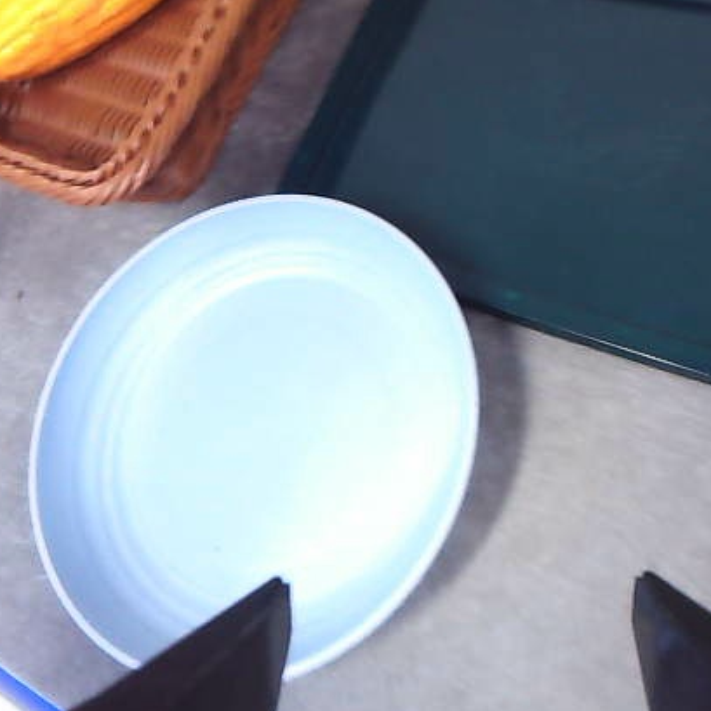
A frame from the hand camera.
**Question:** Which of the two, the basket at (96, 143) or the black tray at (699, 186), is closer to the gripper's fingertips right now?
**Answer:** the black tray

**Question:** If the gripper were moved 10 cm forward, would its fingertips pass beyond the blue plate at (259, 405)? Reply YES or NO.
**Answer:** NO

**Question:** Compared to the blue plate at (259, 405), is the black tray at (699, 186) more to the left or to the right in this photo?
**Answer:** right

**Question:** If the basket at (96, 143) were slid to the blue plate at (259, 405), which way would it move in the image, down or up?
**Answer:** down

